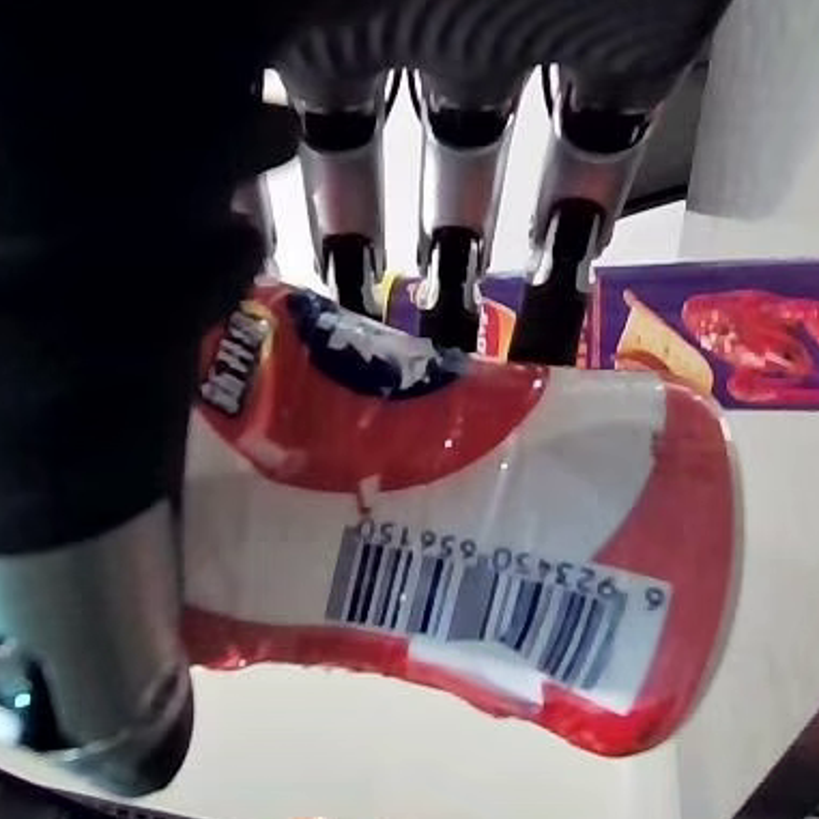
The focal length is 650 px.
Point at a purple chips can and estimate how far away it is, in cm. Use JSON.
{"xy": [759, 336], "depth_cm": 21.3}
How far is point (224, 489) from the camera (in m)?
0.097
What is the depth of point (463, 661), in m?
0.097
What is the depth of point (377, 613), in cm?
9.7
